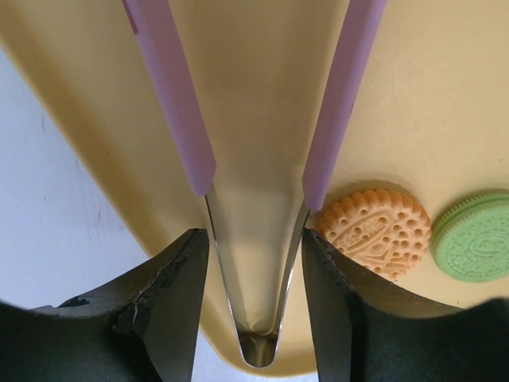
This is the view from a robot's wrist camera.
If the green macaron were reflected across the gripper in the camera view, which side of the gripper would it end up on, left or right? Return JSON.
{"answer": "left"}
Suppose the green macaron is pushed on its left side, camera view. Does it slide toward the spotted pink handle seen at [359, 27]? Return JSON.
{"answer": "no"}
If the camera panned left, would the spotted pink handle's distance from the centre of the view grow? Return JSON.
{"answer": "yes"}
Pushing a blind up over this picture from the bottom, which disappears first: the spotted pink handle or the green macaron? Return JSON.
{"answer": "the green macaron"}
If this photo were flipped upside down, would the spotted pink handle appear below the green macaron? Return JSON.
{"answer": "yes"}
